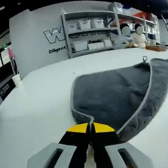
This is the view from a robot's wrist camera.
### Which lies at a shorter distance from the camera: the dark grey towel at pixel 120,93 or the point at 51,36?
dark grey towel at pixel 120,93

### Distance of the white table at pixel 31,110 from the lens (millimeters)? Number only.
232

### How far into the scene is the point at 45,47, counting from the camera (millimeters)? Number only.
2216

### Is the point at 33,80 further away from the camera than the point at 37,115? Return a boolean.
True

### Camera distance of the point at 80,110 (millimeters)? Number only.
188

### What's the depth to the point at 54,118 (millimeters)? Number only.
186

### Are the camera and the point at 31,70 less than 1000 mm apart? Return a boolean.
False

